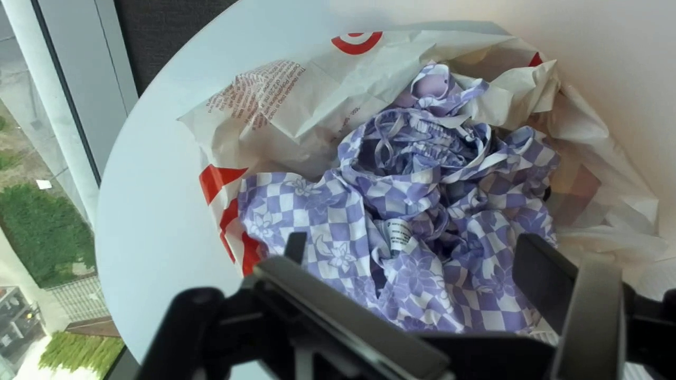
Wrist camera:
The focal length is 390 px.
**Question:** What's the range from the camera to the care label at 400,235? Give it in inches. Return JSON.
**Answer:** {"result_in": 10.7}

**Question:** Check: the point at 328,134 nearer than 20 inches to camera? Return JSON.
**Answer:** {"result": true}

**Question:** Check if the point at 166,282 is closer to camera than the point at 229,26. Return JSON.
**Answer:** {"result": false}

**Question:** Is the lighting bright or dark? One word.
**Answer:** Bright

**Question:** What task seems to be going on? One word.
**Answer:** Bagging

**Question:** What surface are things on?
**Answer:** They are on a white table with a curved edge, next to a window.

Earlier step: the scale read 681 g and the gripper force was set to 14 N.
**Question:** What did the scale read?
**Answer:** The scale read 681 g.

